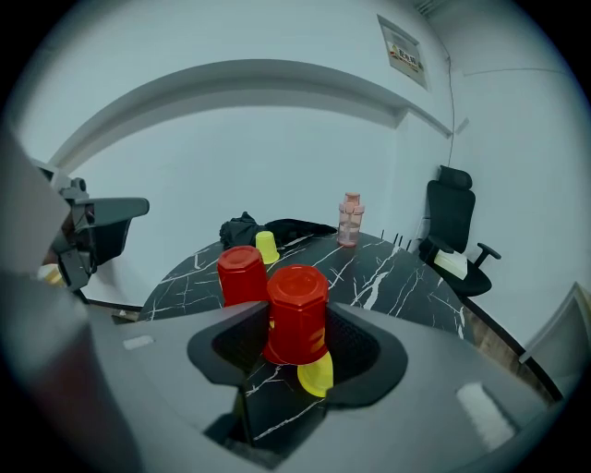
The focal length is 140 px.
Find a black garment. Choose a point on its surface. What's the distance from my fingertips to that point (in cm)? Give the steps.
Where the fingertips would meet: pixel (289, 299), depth ≈ 10.7 cm
Black garment: pixel (236, 232), depth ≈ 43.6 cm
Forward = object depth - fingertip depth = 43.6 - 10.7 = 32.9 cm
Right of the fingertips ≈ -19.5 cm
Down from the fingertips ≈ -5.9 cm
Straight-line distance = √(forward² + right² + down²) = √(32.9² + (-19.5)² + (-5.9)²) = 38.7 cm
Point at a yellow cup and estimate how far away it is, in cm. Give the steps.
Location: (265, 240)
Opposite edges: (262, 232), (271, 262)
Size in pixels = √((271 - 262)² + (262 - 232)²) = 31 px
Physical size ≈ 8.9 cm
Distance = focal length × physical size / size in pixels = 140 × 8.9 / 31 = 40.2 cm
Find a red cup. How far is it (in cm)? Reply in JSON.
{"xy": [298, 289], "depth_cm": 10.3}
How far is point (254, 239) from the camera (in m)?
0.444
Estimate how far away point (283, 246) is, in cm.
48.0
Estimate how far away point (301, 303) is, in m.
0.093
